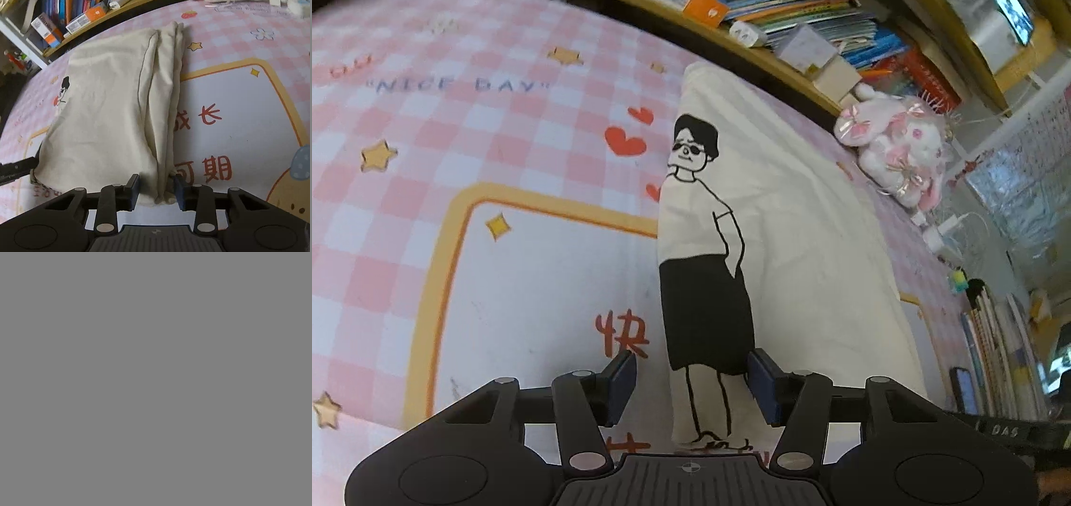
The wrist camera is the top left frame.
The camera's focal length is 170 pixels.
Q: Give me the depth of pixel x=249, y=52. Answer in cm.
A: 21.1 centimetres
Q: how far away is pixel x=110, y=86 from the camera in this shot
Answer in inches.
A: 8.5 inches
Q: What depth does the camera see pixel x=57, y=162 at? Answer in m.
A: 0.200 metres
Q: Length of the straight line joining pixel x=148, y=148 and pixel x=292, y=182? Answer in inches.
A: 5.7 inches
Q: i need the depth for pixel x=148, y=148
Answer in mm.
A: 150 millimetres
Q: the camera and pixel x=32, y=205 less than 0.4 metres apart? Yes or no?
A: yes
